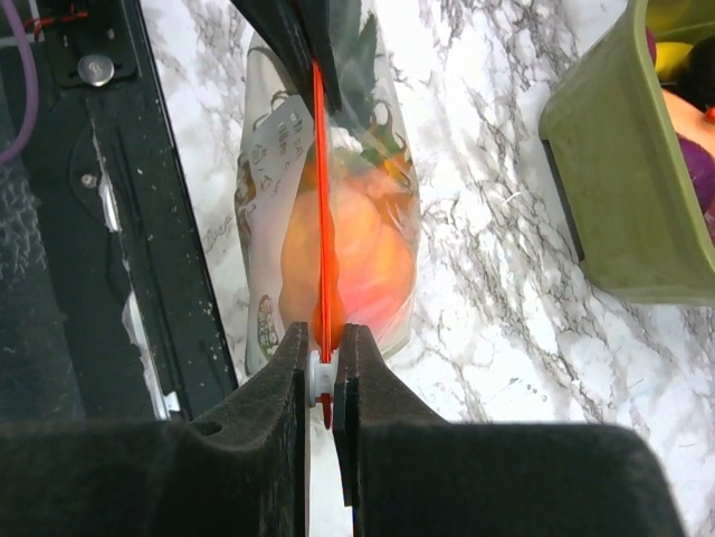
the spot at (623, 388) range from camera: 481 millimeters
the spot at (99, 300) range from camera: 410 millimeters
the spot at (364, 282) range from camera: 175 millimeters
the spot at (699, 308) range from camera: 505 millimeters
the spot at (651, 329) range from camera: 493 millimeters
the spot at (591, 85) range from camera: 392 millimeters
